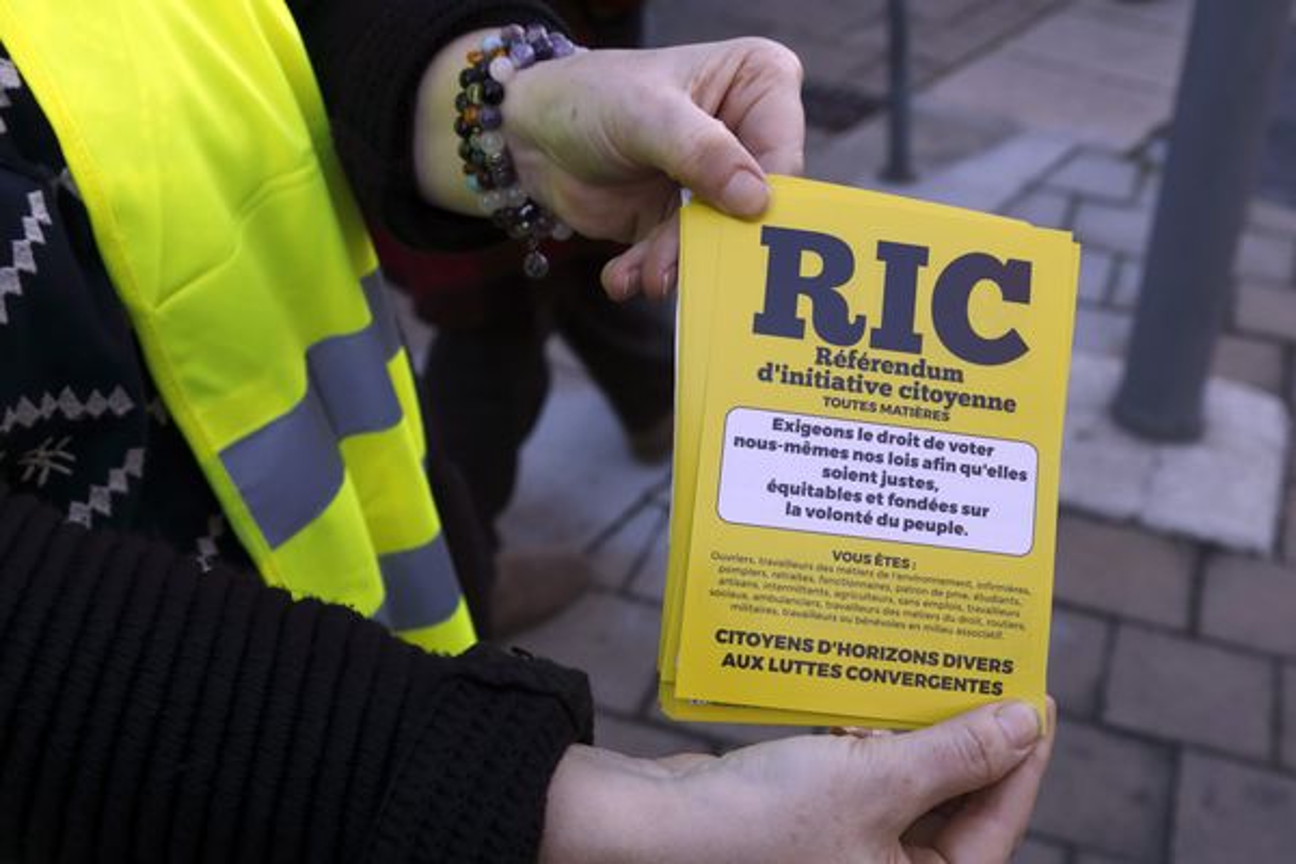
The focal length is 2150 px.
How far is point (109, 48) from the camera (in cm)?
80.2
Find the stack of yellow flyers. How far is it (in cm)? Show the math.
Location: (862, 459)
Endpoints: (832, 722), (897, 199)
Apparent span = sqrt((897 - 832)^2 + (722 - 199)^2) = 527 px
Actual span ≈ 20.5 cm
Depth = focal length * actual span / apparent span = 2150 * 20.5 / 527 = 83.6 cm
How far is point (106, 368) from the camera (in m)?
0.805
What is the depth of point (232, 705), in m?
0.764
